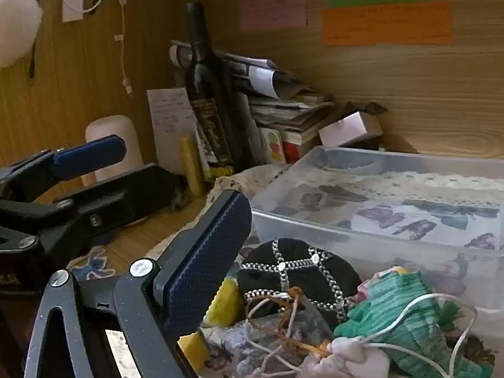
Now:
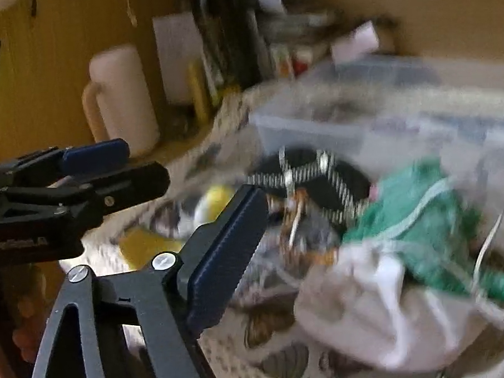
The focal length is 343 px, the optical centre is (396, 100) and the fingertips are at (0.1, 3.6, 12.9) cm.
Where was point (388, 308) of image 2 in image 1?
out of view
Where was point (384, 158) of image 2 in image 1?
[370, 249]
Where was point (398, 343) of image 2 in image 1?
out of view
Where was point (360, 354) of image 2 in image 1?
out of view
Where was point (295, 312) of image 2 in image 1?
out of view
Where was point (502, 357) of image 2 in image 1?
out of view
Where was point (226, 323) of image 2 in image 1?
out of view
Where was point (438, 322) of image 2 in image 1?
out of view
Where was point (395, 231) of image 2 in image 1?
[381, 332]
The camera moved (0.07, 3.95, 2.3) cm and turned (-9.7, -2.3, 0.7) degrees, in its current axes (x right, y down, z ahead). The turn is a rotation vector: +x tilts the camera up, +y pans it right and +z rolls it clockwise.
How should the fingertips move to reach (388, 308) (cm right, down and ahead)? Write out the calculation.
Same point in image 1: out of view, so can't triangulate
Estimated depth ≈ 14.2 cm
Right of the camera ≈ -0.4 cm
Down from the camera ≈ 9.9 cm
From the fingertips = (right, down, depth) - fingertips = (-0.4, 9.9, 14.2) - (0.1, 3.6, 12.9) = (-0.5, 6.3, 1.3) cm
Between the fingers? no
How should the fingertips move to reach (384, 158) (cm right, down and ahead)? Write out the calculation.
Same point in image 1: (370, 249)
Lens distortion: too large to triangulate
Estimated depth ≈ 26.5 cm
Right of the camera = (x - centre x) · depth / focal length = (384 - 396) · 26.5 / 343 = -0.9 cm
Down from the camera = (y - centre y) · depth / focal length = (158 - 100) · 26.5 / 343 = 4.5 cm
From the fingertips = (right, down, depth) - fingertips = (-0.9, 4.5, 26.5) - (0.1, 3.6, 12.9) = (-1.0, 0.9, 13.6) cm
Between the fingers? no
